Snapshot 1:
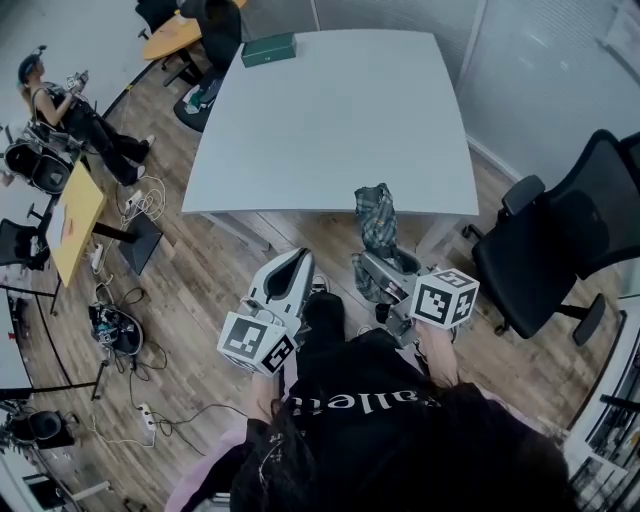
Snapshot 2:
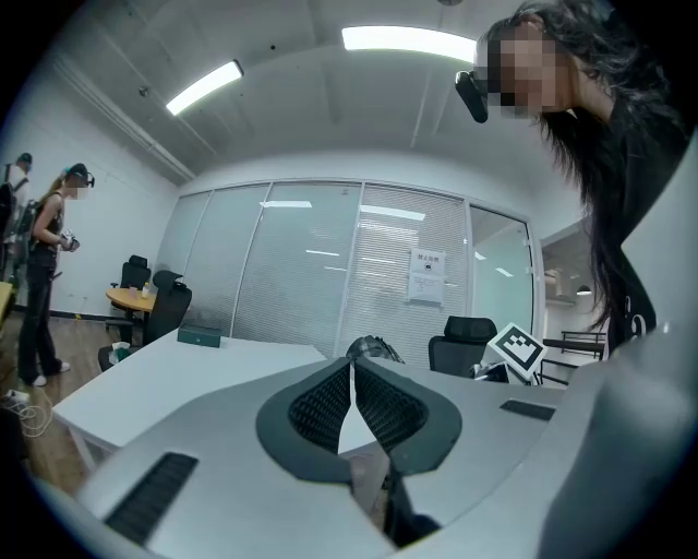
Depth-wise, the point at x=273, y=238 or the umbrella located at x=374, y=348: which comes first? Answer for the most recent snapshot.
The umbrella located at x=374, y=348
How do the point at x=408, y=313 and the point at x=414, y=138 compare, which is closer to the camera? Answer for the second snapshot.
The point at x=408, y=313
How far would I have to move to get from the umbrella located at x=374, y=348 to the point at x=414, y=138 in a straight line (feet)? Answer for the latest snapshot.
Roughly 8 ft
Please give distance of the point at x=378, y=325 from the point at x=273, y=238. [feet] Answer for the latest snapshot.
Roughly 4 ft
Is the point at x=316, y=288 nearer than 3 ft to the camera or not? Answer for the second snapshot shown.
No
